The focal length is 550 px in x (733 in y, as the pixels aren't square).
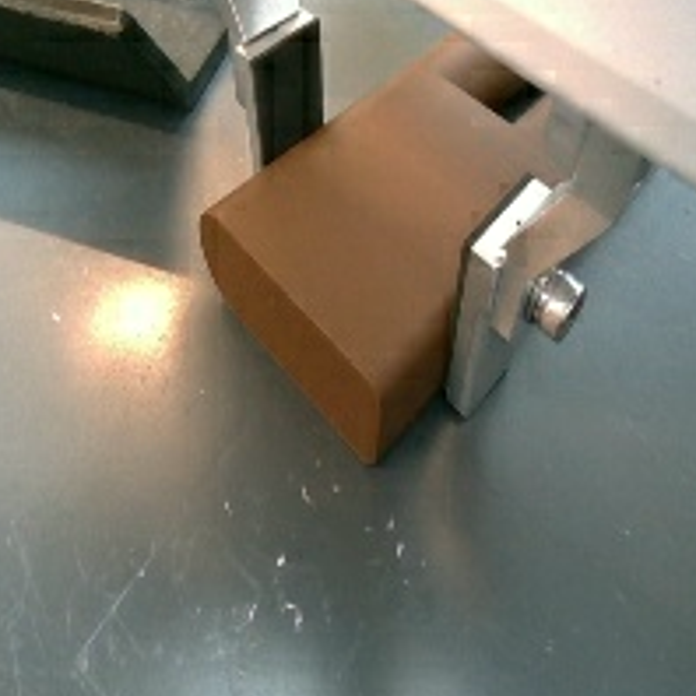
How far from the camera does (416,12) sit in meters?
0.23

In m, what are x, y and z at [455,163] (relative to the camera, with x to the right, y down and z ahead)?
(0.029, -0.037, 0.150)

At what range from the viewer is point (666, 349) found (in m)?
0.14

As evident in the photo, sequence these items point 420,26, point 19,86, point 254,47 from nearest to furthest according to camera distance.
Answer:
point 254,47, point 19,86, point 420,26

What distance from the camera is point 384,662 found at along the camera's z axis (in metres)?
0.10

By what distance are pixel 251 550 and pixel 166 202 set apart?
90mm

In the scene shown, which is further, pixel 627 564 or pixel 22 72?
pixel 22 72

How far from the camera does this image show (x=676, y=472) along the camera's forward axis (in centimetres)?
12.7

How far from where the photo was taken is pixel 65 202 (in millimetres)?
166

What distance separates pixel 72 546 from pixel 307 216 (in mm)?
78

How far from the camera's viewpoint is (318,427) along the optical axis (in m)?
0.13

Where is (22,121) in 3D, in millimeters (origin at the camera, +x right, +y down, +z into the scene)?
(-109, -57, 184)

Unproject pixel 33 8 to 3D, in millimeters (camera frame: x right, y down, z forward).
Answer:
(-85, -69, 150)

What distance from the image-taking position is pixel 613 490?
0.407 ft

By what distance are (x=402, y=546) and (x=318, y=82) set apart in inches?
3.91

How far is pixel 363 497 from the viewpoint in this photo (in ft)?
0.40

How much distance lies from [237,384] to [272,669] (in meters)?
0.05

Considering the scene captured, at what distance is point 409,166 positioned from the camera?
14.9 centimetres

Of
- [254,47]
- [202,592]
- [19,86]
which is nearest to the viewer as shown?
[202,592]

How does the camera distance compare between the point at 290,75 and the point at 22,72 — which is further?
the point at 22,72

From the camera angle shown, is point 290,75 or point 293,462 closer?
point 293,462

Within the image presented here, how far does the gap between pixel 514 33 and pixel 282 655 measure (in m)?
0.09
